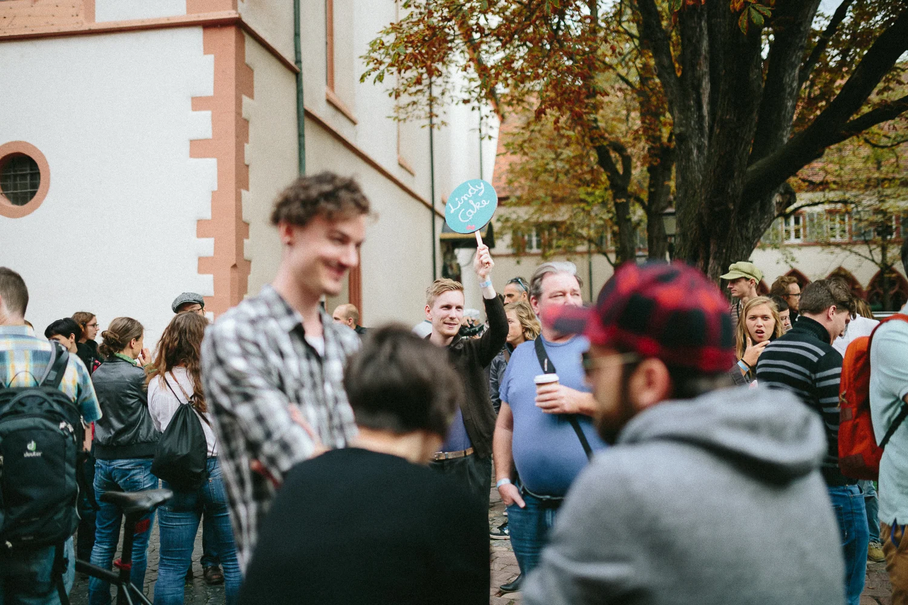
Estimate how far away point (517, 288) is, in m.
7.89
